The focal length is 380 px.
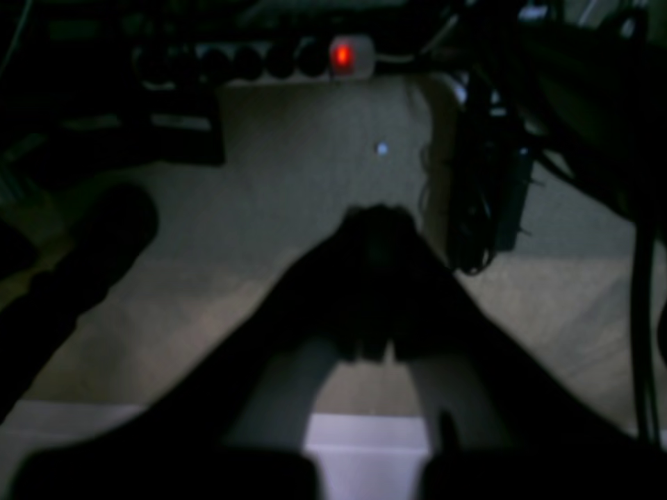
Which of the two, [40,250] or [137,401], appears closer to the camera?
[40,250]

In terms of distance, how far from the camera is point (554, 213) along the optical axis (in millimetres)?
688

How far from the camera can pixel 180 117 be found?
63.7 centimetres

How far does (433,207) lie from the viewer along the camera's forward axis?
69.7cm

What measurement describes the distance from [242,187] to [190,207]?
123 mm

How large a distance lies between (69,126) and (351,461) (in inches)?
39.90

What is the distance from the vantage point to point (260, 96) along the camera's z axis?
2.060 ft

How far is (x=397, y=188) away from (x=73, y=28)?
1.750 feet

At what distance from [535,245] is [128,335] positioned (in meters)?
0.998

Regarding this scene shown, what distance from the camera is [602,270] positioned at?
0.748m

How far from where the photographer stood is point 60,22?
55.9 cm

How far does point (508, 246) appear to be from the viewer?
2.183ft

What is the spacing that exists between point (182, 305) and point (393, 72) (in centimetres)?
70.9

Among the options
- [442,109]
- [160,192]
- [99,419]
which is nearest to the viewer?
[442,109]

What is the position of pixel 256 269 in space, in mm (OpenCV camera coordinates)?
(-162, 43, 834)

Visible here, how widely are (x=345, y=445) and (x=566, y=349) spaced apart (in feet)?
2.137

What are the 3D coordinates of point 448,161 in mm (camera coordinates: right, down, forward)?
(202, -155, 645)

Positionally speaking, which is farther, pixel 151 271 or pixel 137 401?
pixel 137 401

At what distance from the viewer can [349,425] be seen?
3.616 feet

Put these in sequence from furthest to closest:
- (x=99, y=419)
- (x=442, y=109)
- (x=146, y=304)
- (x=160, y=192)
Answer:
1. (x=99, y=419)
2. (x=146, y=304)
3. (x=160, y=192)
4. (x=442, y=109)

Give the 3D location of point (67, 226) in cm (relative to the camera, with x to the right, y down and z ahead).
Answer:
(-55.6, -4.9, 84.6)

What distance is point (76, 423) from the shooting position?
1.180m
